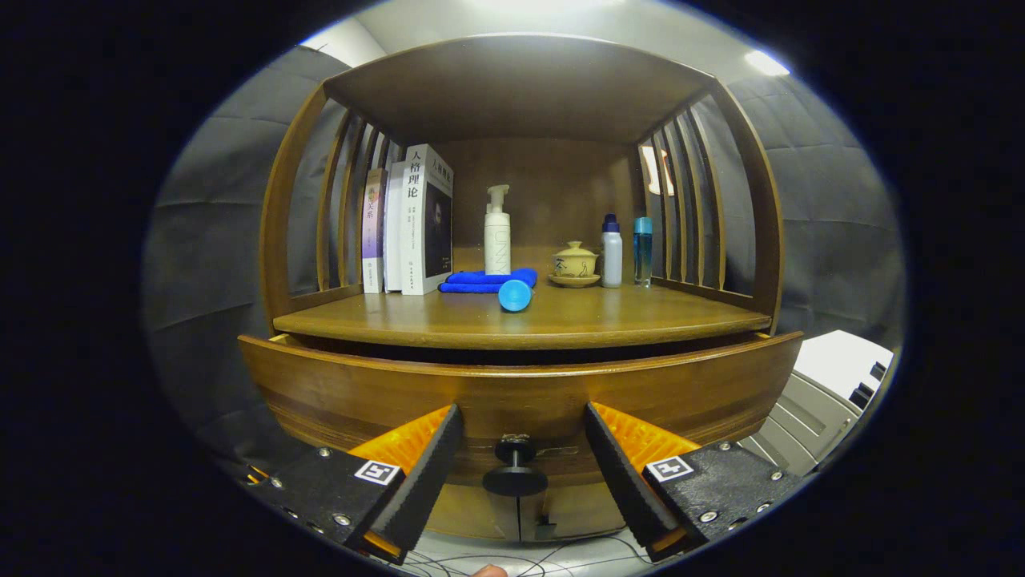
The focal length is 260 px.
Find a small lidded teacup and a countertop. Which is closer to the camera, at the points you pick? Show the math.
Small lidded teacup: at (575, 264), depth: about 40.3 cm
Countertop: at (384, 319), depth: about 22.2 cm
Compare the depths: 22.2 < 40.3
Answer: countertop
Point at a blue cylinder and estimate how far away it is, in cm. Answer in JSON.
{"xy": [515, 295], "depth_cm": 25.0}
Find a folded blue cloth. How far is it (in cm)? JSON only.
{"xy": [480, 280], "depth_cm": 38.3}
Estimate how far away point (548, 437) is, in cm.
14.1
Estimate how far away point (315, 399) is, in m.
0.140
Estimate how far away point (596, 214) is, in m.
0.503
